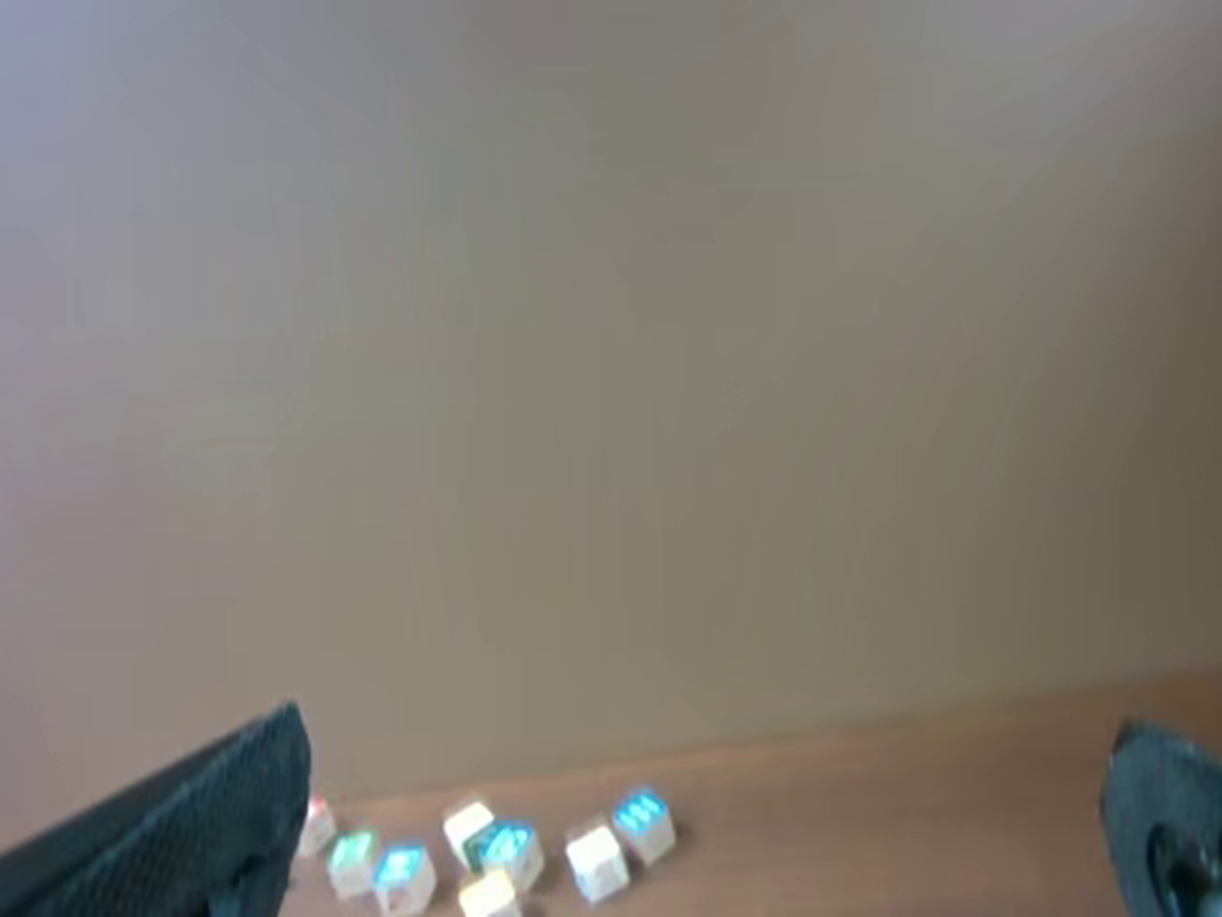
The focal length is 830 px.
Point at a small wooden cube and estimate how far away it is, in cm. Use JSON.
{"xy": [645, 826], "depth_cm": 56.8}
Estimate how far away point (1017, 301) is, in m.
0.559
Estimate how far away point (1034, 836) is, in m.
0.515
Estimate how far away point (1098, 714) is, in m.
0.608
